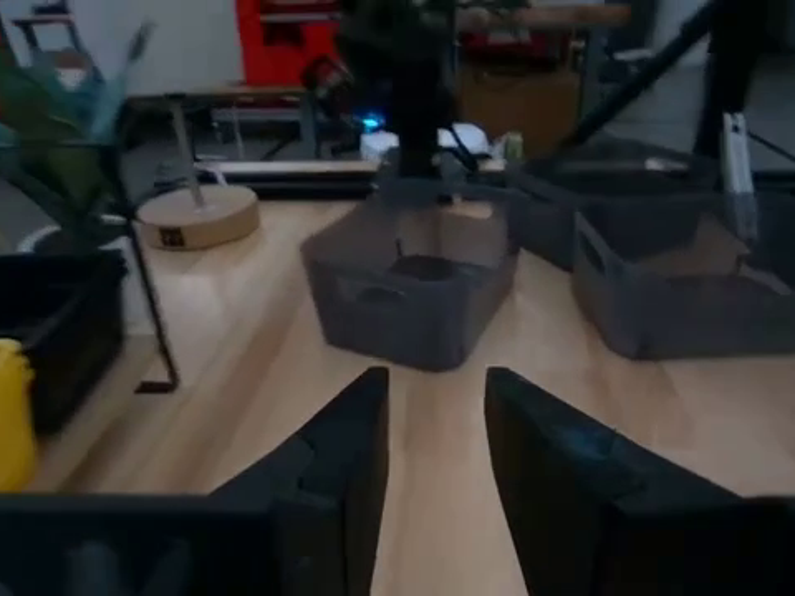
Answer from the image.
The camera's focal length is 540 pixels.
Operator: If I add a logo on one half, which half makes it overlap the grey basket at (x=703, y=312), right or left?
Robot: right
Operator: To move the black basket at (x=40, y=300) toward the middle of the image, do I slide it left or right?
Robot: right
